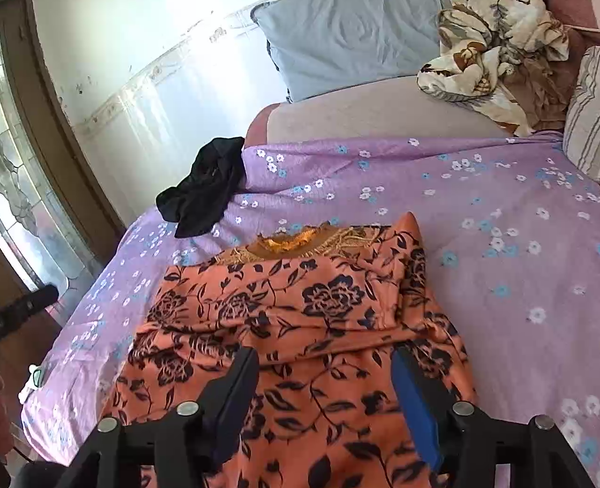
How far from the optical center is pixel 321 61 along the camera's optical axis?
685 millimetres

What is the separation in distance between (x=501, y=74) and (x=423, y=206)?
17.13 inches

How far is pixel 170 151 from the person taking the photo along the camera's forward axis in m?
1.07

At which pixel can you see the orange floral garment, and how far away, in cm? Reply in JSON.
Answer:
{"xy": [299, 343], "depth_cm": 28.2}

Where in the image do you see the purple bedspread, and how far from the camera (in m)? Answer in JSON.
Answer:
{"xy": [530, 263], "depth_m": 0.277}

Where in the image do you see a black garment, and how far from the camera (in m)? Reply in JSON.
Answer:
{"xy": [204, 187], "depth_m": 0.738}

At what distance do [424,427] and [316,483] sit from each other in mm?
161

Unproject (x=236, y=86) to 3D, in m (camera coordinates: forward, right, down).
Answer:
(0.877, -0.226, -0.545)

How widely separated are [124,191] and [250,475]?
1.40 metres

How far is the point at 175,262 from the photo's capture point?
0.59 m

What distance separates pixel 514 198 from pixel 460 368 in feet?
1.13

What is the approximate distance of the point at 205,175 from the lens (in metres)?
0.82

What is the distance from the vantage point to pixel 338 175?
2.061ft

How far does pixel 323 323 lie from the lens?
29.5 cm

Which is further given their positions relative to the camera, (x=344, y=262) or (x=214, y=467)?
(x=344, y=262)

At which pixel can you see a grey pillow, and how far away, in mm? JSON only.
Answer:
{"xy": [355, 31], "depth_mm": 627}

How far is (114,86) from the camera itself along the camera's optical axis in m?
0.90

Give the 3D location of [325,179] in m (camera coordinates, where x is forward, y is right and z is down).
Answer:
(0.636, 0.055, -0.145)

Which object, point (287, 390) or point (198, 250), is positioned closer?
point (287, 390)

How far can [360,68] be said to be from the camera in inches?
26.42

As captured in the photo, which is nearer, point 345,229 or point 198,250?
point 345,229
